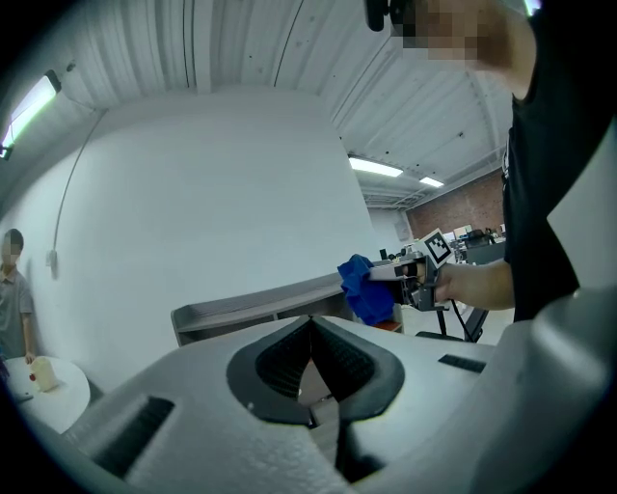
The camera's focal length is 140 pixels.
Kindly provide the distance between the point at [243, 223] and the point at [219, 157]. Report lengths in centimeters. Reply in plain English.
Around 38.0 cm.
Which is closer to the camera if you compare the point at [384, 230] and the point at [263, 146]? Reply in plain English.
That would be the point at [263, 146].
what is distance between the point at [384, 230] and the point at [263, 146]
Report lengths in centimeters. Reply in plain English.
Straight line: 434.9 cm.
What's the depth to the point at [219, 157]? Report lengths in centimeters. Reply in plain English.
Looks like 59.1 cm.
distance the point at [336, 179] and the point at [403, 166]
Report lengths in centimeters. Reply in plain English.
~276.2 cm
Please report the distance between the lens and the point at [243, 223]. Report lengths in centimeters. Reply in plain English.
I'd estimate 57.5 cm.
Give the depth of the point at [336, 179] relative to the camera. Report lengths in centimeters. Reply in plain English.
I'd say 81.1 cm.
